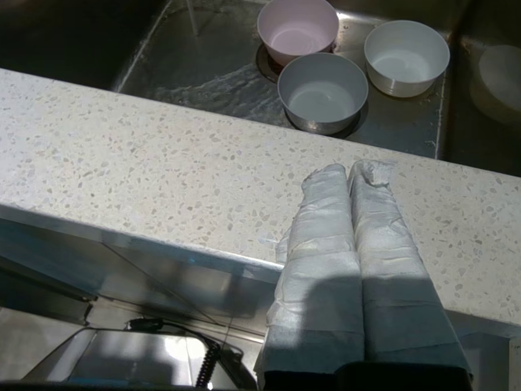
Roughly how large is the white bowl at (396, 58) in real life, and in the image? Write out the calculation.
True span ≈ 11.9 cm
Endpoints: (365, 58), (449, 58)
Span in pixels = 449 - 365 = 84 px
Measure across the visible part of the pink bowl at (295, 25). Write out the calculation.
True span ≈ 12.1 cm
Endpoints: (260, 38), (336, 11)
Span in pixels = sqrt((336 - 260)^2 + (38 - 11)^2) = 81 px
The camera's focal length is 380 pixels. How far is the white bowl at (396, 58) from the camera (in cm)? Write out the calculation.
Depth = focal length * true span / span in pixels = 380 * 11.9 / 84 = 53.8 cm
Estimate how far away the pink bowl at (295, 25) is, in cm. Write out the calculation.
Depth = focal length * true span / span in pixels = 380 * 12.1 / 81 = 56.8 cm
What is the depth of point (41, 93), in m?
0.27
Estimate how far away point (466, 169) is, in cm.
25.3
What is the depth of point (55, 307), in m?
0.89
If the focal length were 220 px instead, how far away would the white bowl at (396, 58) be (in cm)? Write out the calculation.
Depth = focal length * true span / span in pixels = 220 * 11.9 / 84 = 31.2 cm
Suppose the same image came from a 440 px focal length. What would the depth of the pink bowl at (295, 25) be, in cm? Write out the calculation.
Depth = focal length * true span / span in pixels = 440 * 12.1 / 81 = 65.7 cm
